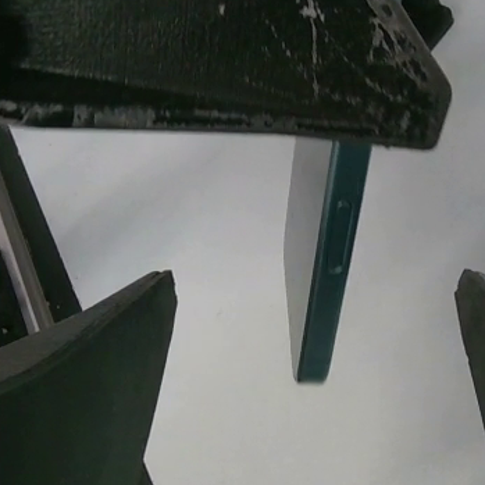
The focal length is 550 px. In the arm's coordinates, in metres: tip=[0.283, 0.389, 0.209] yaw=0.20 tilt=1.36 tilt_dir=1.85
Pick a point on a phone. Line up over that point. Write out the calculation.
Phone: at (321, 249)
Going straight down, the gripper lands at: (314, 283)
Gap right in the picture ≈ 0.013 m
Gap up in the picture ≈ -0.002 m
Picture right, in the arm's axes = (cos(yaw), sin(yaw)) = (cos(0.20), sin(0.20)) = (0.980, 0.199)
Picture up, in the arm's axes = (-sin(yaw), cos(yaw)) = (-0.199, 0.980)
Move = gap right × picture right + gap up × picture up = 0.013 × (0.980, 0.199) + (-0.002) × (-0.199, 0.980) = (0.013, 0.001) m
Goal = tip + move = (0.283, 0.389) + (0.013, 0.001) = (0.296, 0.390) m
Length of the move = √(0.013² + 0.001²) = 0.013 m
Lined up to begin with (within 0.02 m)? 0.013 < 0.02, so yes
